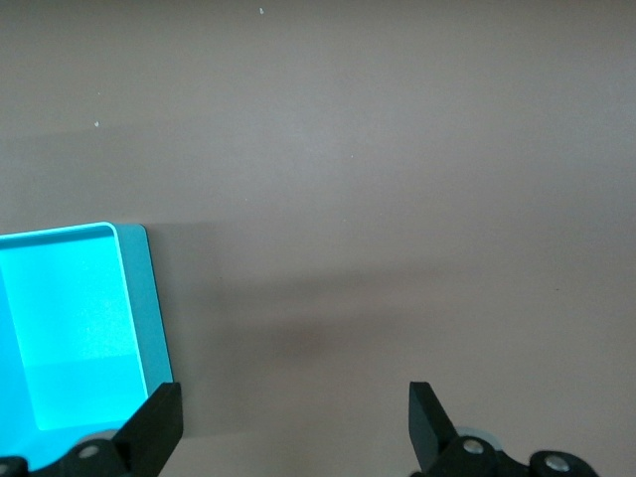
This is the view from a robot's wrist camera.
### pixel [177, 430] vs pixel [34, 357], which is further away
pixel [34, 357]

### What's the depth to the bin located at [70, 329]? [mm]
578mm

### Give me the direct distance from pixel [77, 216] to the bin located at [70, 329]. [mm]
173mm

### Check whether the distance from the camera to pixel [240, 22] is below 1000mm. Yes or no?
yes

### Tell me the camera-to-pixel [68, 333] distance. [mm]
579mm

